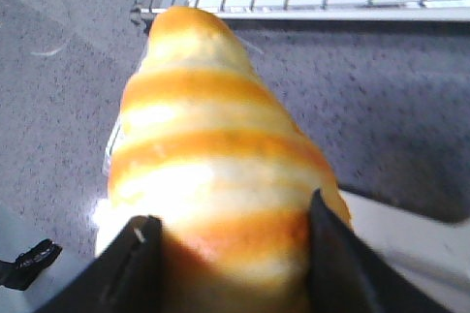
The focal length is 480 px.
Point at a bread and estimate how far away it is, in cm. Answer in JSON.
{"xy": [213, 159], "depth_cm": 10.8}
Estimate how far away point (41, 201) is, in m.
0.460
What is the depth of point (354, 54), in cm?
29.3
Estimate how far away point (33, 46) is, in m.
0.603
